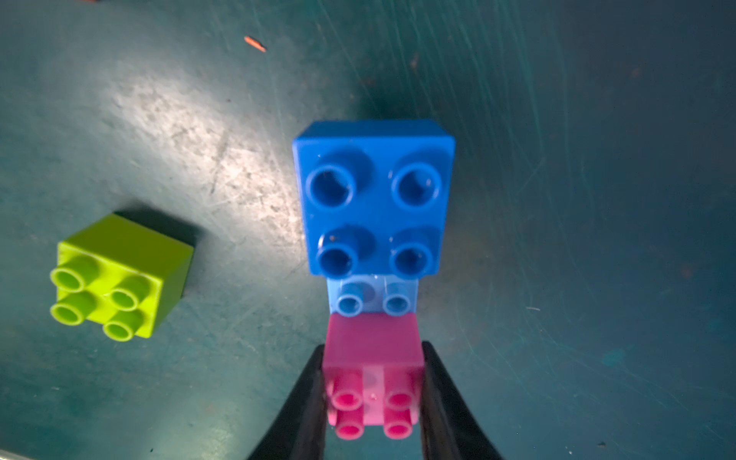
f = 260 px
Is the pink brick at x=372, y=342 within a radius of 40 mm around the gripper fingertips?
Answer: yes
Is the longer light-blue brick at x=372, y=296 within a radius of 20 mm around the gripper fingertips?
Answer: no
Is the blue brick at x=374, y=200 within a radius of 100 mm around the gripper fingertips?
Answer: yes
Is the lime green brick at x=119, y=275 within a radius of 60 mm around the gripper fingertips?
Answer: no
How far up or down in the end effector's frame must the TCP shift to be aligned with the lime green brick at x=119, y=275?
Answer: up: 34 mm
